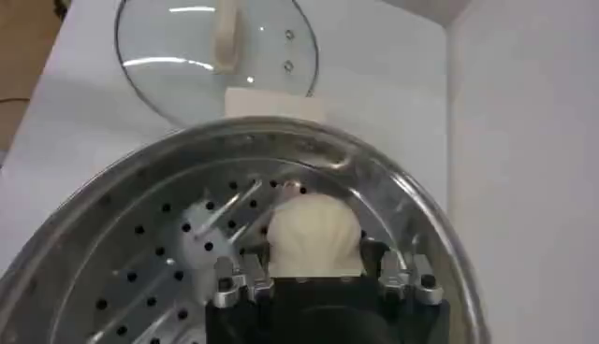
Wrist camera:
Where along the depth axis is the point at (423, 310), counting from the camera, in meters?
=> The depth is 0.120 m.
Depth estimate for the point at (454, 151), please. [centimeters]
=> Close to 51.9 cm.
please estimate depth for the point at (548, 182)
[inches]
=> It's about 14.3 in away.
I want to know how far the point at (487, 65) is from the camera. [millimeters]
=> The depth is 484 mm.
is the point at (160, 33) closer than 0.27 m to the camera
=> no
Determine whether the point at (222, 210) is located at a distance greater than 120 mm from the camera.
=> yes
